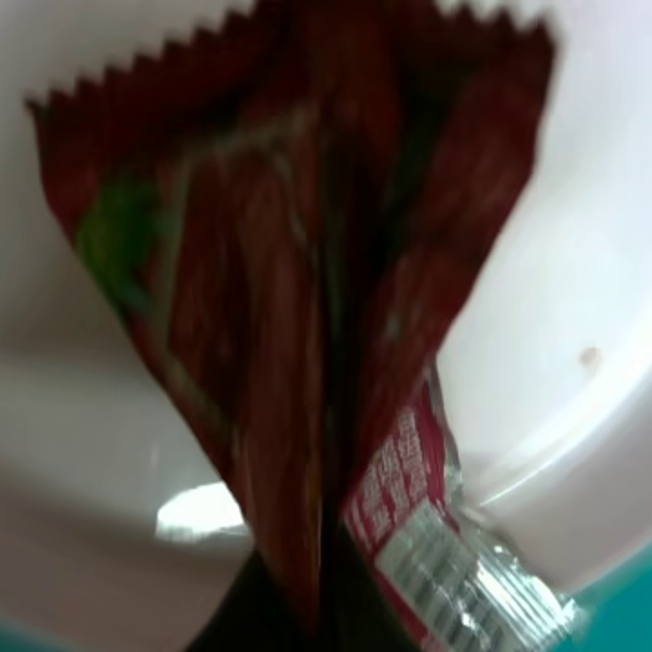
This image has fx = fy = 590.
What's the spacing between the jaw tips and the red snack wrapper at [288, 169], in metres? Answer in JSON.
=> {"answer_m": 0.058}
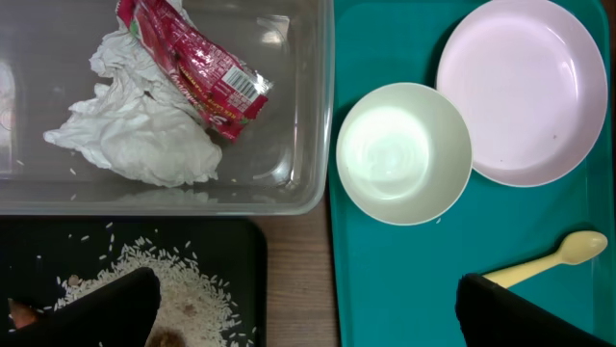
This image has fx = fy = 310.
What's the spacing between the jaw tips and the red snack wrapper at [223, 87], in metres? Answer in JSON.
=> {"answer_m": 0.210}
